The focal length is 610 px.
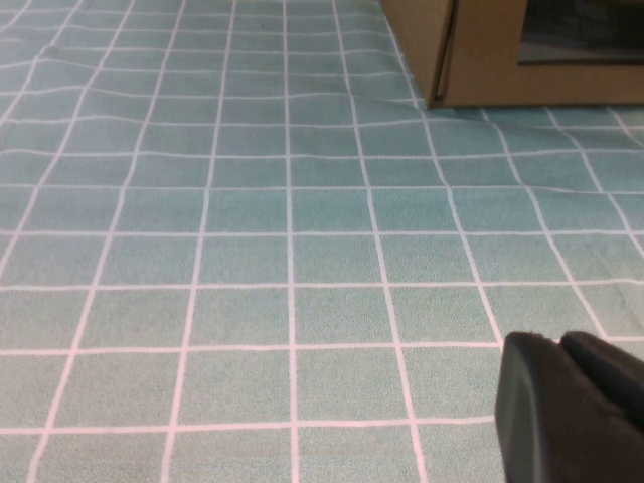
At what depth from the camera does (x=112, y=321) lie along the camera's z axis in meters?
0.280

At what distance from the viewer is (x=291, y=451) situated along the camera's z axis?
0.234m

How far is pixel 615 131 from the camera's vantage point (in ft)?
1.380

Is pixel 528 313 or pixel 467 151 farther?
pixel 467 151

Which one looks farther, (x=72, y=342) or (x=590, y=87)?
(x=590, y=87)

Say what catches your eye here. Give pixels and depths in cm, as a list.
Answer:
- box [483, 51]: 40.6 cm

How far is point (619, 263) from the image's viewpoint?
0.320 m

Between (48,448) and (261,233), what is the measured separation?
14.6cm

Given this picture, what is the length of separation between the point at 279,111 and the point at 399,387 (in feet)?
0.791

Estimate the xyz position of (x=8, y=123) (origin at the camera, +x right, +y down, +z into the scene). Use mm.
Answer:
(-208, -82, 407)

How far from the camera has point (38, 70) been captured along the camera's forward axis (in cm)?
46.5

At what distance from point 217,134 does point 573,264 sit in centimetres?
23.2

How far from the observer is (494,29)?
0.398 meters

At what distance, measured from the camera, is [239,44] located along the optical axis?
20.16 inches

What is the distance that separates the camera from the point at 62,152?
1.256 ft

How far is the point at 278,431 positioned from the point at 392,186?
176mm

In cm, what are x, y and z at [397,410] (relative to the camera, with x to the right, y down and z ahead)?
(3.0, 6.6, 24.9)
